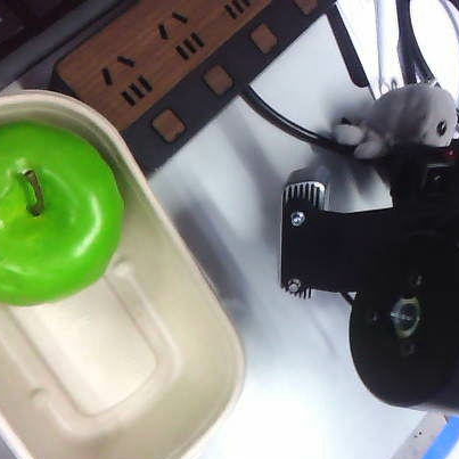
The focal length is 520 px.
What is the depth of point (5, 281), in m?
0.211
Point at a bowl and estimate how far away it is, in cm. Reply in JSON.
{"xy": [207, 377], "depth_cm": 28.2}
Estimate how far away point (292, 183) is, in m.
0.255
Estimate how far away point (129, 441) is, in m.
0.271
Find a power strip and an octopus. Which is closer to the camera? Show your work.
Power strip: at (166, 58), depth ≈ 28.2 cm
Octopus: at (406, 114), depth ≈ 32.6 cm
Compare the depths: 28.2 < 32.6
Closer: power strip
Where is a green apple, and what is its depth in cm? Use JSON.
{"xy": [18, 210], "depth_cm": 21.0}
